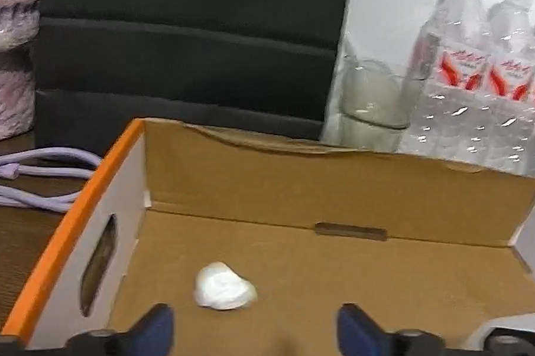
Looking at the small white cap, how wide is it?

3.5 cm

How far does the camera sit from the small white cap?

24.7 cm

